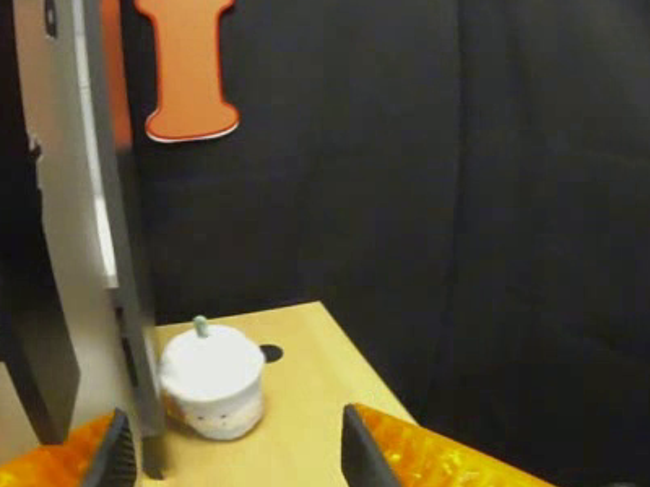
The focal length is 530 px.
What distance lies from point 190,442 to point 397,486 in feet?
2.093

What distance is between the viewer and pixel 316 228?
1.051 meters

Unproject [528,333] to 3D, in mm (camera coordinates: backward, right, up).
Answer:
(-976, 413, -211)

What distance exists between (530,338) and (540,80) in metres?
0.554

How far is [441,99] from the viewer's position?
104.7 cm

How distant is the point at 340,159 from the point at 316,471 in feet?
2.170

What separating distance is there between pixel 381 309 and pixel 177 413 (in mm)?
605

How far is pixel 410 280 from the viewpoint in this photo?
46.13 inches

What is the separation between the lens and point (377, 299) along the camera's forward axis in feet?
3.820

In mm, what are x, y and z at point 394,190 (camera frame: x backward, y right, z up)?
(-1081, 147, 122)

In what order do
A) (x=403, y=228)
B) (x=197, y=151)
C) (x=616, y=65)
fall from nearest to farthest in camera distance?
1. (x=616, y=65)
2. (x=197, y=151)
3. (x=403, y=228)

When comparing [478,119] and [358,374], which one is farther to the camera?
[478,119]

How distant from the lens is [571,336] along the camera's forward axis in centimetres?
86.7

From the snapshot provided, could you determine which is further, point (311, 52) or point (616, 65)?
point (311, 52)

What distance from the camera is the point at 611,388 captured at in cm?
76.8

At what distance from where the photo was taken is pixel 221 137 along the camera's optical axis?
916 millimetres

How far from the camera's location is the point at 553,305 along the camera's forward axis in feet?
2.989

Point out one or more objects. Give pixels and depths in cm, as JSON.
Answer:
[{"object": "white lidded jar", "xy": [212, 380], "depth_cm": 61.6}]
